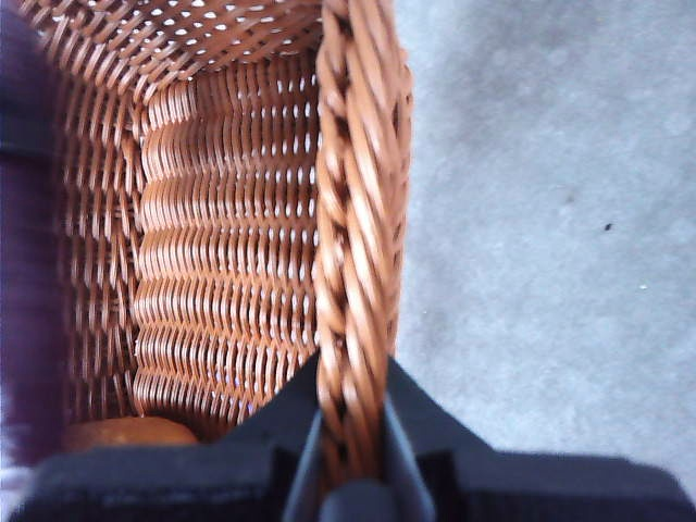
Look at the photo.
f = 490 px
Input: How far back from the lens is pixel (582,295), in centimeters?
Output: 26.8 cm
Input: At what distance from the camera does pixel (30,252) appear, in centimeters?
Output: 21.2 cm
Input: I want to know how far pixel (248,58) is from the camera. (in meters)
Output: 0.208 m
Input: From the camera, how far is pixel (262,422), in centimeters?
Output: 8.7 cm
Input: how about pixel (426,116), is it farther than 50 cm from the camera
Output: no
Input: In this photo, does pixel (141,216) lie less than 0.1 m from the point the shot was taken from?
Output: no
